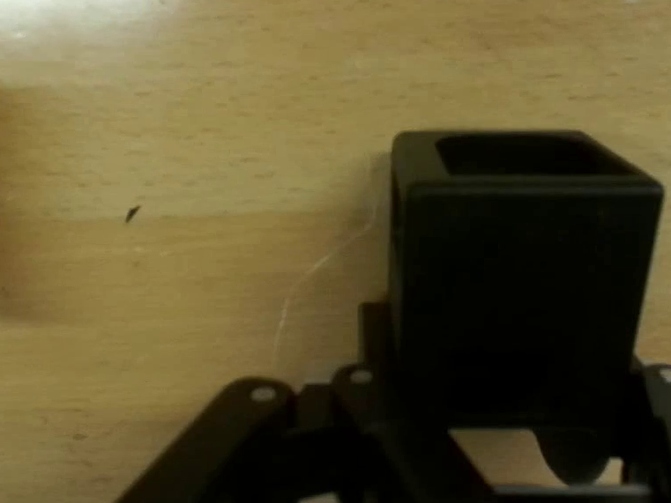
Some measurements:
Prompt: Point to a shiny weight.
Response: No shiny weight in view, so I can't say.

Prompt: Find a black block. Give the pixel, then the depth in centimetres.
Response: [526, 287], 12 centimetres

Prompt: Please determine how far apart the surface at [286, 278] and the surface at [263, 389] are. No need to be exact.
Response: 5 centimetres

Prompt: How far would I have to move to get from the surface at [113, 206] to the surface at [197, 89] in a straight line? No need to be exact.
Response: 4 centimetres

